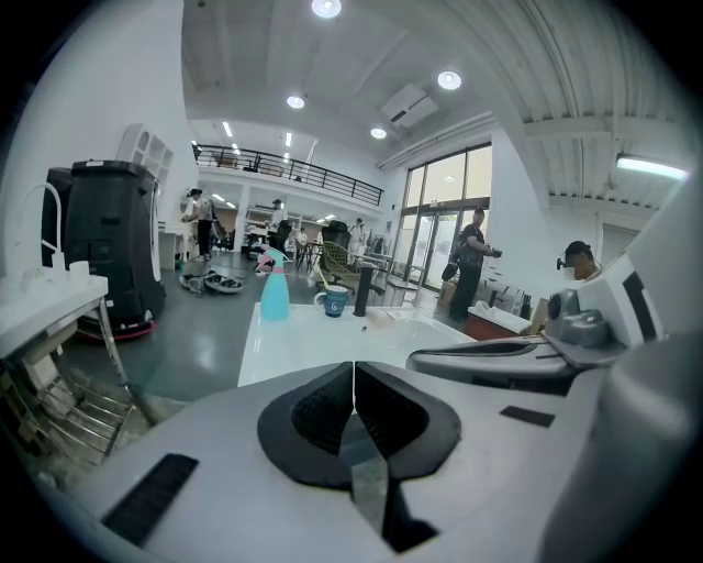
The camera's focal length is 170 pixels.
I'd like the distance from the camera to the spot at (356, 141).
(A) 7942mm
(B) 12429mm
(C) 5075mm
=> (C)
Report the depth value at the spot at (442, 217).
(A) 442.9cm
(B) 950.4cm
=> (A)
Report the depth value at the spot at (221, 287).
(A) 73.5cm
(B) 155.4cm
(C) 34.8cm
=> (B)
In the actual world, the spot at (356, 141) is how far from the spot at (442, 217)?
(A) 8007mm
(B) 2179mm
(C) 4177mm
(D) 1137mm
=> (C)
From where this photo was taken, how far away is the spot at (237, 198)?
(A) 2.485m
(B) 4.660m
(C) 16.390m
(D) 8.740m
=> (B)
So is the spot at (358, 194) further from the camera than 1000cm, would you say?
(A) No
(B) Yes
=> (A)
